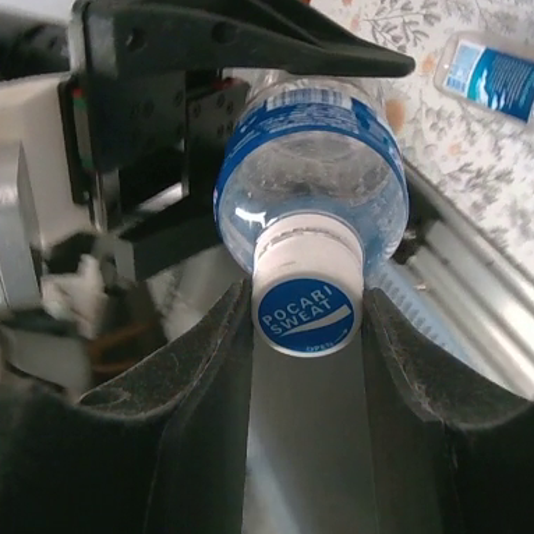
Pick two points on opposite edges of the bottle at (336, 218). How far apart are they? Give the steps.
Real span: about 6.4 cm
Edge pixels: (215, 206), (405, 226)
Span in pixels = sqrt((405 - 215)^2 + (226 - 206)^2) = 191 px
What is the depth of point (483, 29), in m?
0.483
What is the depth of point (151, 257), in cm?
21.6
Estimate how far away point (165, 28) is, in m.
0.179
